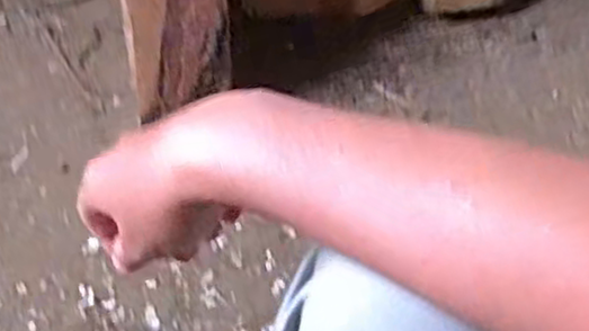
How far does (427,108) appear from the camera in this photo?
1109 mm

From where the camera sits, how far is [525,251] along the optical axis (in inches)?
11.50

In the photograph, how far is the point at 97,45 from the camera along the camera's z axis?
1153mm

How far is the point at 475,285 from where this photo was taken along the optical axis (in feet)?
0.992

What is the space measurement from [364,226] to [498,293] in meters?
0.056

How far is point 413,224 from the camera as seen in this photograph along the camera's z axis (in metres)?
0.309

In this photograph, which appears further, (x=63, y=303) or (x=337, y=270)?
(x=63, y=303)

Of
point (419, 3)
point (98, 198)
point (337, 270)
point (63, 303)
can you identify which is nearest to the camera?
point (337, 270)

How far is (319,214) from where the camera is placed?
33.0 cm

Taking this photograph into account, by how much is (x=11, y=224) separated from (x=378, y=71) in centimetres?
53.5

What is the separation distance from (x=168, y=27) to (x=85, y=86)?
19.1 centimetres

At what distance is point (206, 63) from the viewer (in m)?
1.007

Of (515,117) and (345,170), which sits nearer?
(345,170)

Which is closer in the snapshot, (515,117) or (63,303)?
(63,303)

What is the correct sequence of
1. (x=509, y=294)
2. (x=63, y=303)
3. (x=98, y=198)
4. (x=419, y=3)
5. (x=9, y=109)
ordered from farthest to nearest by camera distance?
1. (x=419, y=3)
2. (x=9, y=109)
3. (x=63, y=303)
4. (x=98, y=198)
5. (x=509, y=294)

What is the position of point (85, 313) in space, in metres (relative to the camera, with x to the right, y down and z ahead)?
(-0.227, 0.160, 0.879)

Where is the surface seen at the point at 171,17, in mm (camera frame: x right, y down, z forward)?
(-144, -173, 976)

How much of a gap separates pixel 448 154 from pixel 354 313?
2.97 inches

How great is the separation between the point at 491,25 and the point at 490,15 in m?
0.015

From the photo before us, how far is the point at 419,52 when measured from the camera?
3.920 feet

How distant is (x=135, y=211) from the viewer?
0.396m

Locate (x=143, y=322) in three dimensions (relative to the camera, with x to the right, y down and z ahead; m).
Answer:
(-0.163, 0.170, 0.879)

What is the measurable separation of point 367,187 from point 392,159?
0.014 meters
